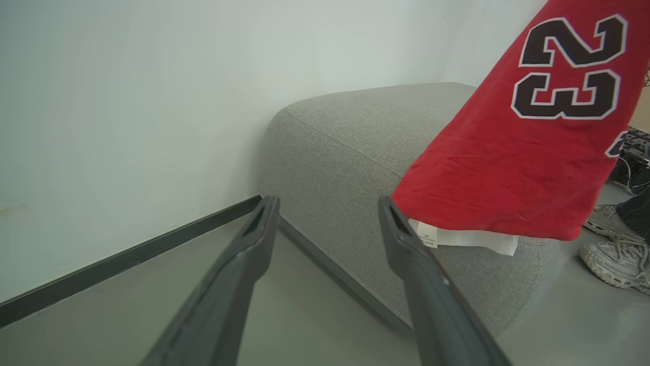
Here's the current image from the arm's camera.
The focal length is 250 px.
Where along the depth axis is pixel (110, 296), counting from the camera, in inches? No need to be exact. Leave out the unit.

17

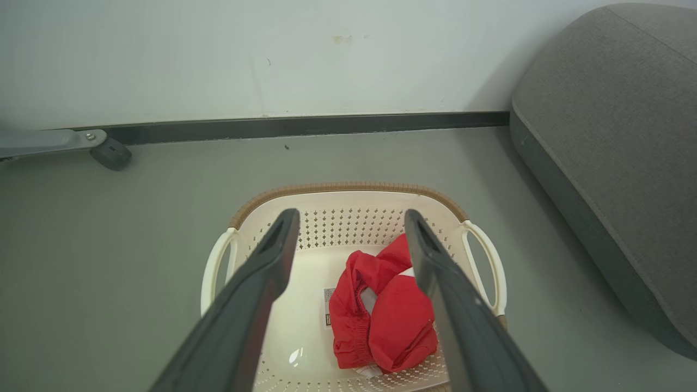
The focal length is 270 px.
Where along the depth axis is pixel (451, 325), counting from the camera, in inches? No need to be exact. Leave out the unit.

3

